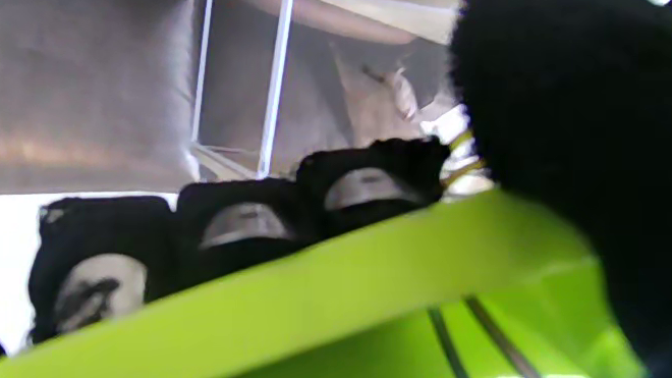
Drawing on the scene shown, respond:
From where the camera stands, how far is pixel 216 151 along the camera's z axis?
55.1 cm

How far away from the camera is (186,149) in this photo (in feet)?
1.69

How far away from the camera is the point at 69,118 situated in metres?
0.41

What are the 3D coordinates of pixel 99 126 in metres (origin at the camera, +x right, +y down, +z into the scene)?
(-0.197, -0.053, 0.437)

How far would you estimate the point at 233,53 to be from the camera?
1.852ft

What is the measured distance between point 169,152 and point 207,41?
117 millimetres

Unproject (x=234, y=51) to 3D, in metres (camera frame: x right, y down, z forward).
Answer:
(-0.105, -0.140, 0.564)

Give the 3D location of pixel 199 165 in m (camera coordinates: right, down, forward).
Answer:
(-0.134, -0.023, 0.527)

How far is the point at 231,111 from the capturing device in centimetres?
57.0

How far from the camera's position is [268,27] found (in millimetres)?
577

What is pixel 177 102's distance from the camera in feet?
1.66

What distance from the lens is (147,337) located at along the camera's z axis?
0.07 m

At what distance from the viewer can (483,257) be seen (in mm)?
75
